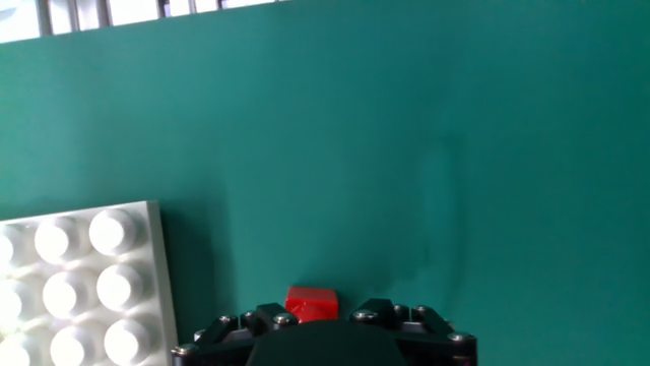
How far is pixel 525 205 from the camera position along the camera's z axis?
30.6cm

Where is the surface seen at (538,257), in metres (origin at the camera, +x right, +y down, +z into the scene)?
(0.140, 0.045, 0.307)

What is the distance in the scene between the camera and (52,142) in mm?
294

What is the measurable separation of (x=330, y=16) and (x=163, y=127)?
130mm

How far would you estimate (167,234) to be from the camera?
0.302 meters

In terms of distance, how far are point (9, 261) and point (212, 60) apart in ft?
0.554

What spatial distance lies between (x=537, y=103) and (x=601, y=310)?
0.145 metres

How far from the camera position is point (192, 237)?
301 millimetres

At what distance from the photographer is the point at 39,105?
0.294 m

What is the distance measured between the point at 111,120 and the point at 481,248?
256mm

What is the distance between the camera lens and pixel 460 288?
30.6 cm

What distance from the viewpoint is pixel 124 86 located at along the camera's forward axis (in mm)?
296

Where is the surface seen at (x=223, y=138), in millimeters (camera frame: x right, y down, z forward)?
(-68, -33, 298)

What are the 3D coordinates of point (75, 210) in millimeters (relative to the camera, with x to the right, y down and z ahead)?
(-151, 13, 275)

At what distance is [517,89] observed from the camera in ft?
0.990

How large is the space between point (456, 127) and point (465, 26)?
0.215ft

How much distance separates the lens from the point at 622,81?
0.304 m

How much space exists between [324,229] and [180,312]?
0.109 metres
